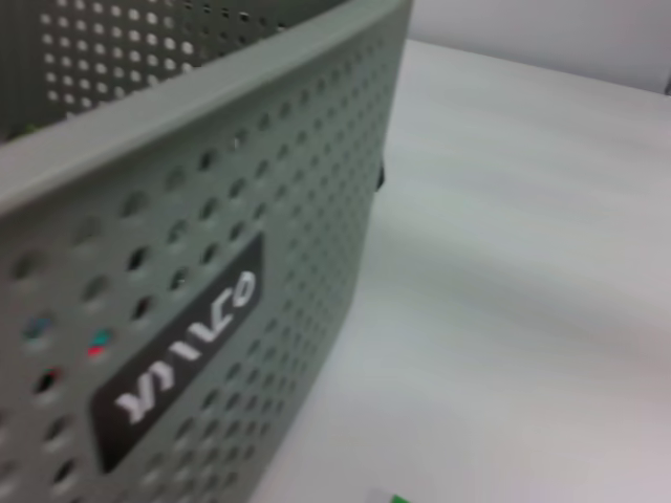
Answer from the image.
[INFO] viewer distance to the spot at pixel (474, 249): 36 cm.
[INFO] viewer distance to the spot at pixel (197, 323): 13 cm.
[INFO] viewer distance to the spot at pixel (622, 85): 68 cm.
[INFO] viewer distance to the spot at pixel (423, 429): 25 cm.
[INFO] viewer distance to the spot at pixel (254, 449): 19 cm.
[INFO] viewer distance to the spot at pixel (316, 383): 26 cm.
